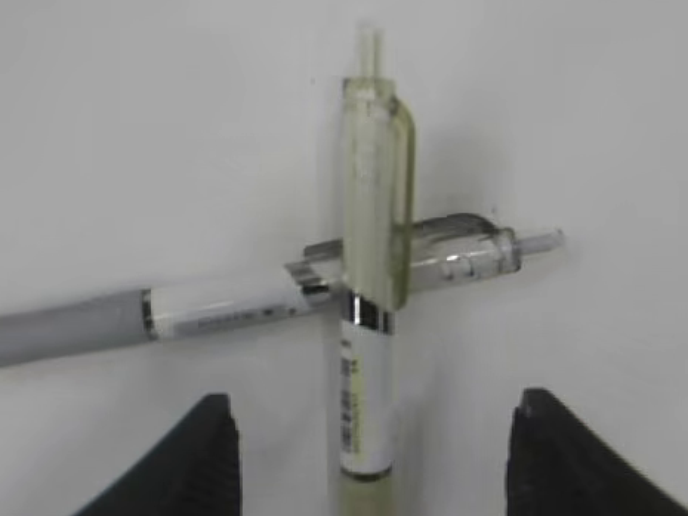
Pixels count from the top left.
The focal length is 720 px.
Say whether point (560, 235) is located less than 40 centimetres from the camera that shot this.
yes

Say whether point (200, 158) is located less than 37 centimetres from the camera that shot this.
yes

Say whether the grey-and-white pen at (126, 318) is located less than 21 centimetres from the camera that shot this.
yes

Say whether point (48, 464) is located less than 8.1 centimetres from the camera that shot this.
no

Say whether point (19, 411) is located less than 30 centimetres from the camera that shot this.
yes

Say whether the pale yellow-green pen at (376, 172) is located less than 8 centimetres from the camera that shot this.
no

